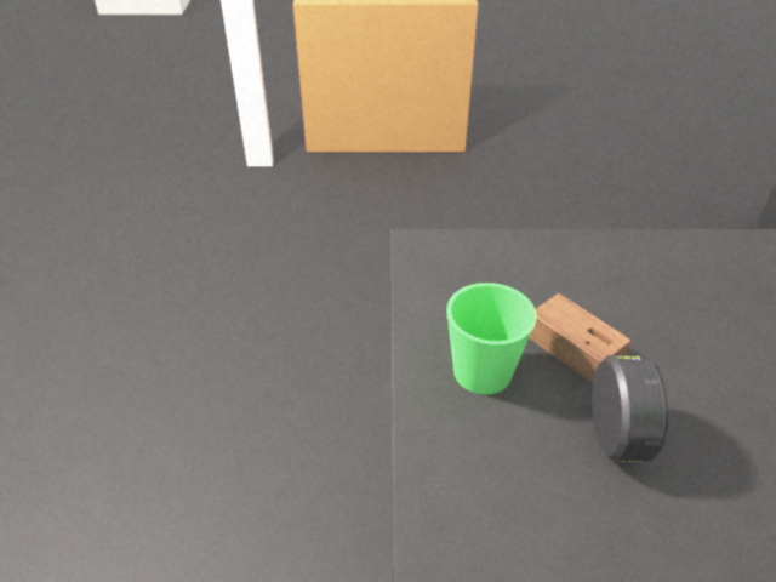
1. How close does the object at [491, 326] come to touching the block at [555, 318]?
4 centimetres
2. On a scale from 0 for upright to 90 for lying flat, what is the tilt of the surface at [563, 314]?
90°
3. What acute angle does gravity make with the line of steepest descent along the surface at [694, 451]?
90°
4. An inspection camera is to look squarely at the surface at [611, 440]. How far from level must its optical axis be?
0°
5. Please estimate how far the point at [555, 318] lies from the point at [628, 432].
16 centimetres
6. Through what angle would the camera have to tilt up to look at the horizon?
42°
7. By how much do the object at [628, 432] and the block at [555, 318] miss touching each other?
2 centimetres
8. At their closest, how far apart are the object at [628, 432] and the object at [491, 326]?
6 centimetres
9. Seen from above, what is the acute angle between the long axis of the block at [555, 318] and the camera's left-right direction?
50°
